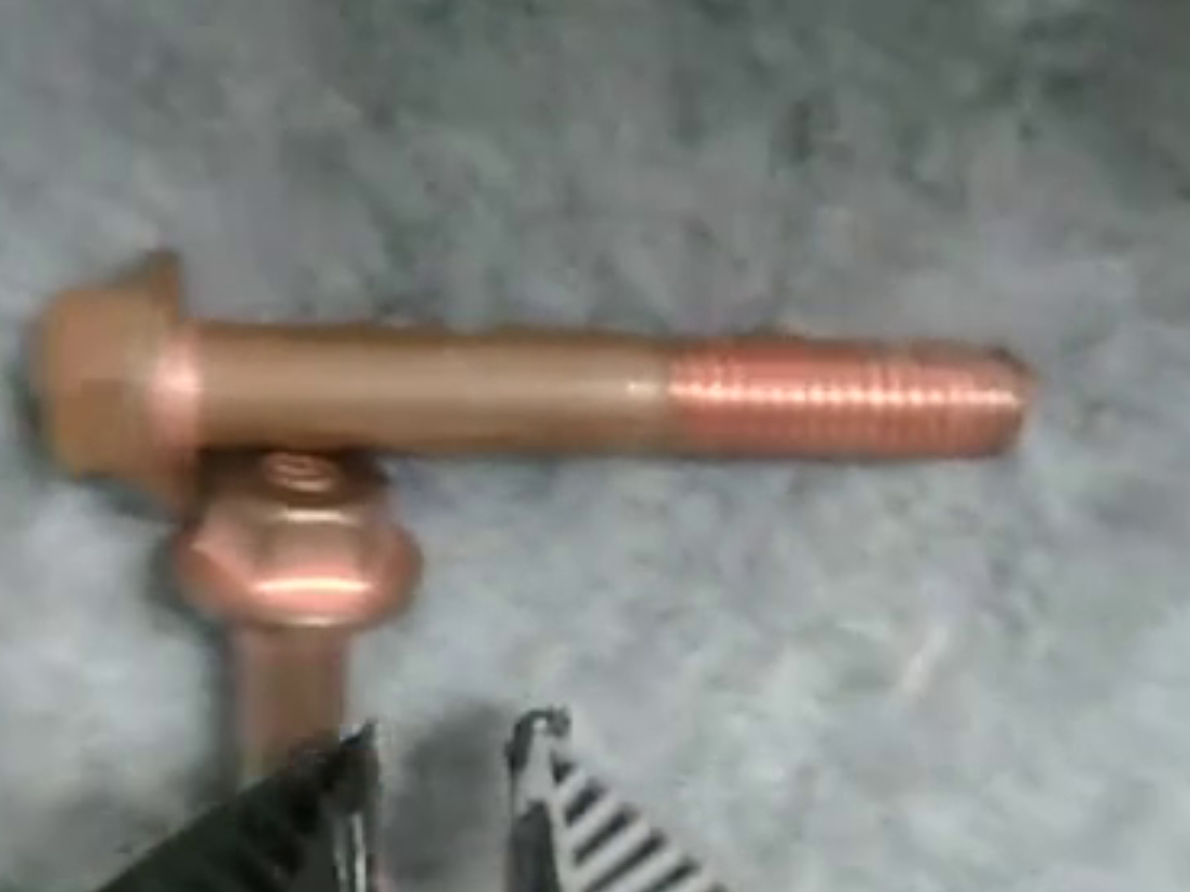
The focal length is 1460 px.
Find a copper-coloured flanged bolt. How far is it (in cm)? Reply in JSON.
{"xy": [143, 389], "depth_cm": 11.1}
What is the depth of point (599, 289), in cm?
11.6
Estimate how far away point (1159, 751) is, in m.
0.13
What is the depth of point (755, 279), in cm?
11.5
